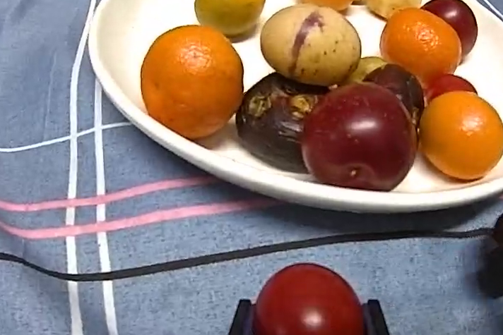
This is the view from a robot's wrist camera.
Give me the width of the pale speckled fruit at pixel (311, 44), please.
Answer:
1.6in
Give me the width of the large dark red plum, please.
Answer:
1.5in
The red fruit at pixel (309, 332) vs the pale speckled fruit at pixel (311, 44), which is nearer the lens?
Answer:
the red fruit
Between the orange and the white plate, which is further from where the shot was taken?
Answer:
the white plate
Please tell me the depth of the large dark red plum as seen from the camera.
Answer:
5.3in
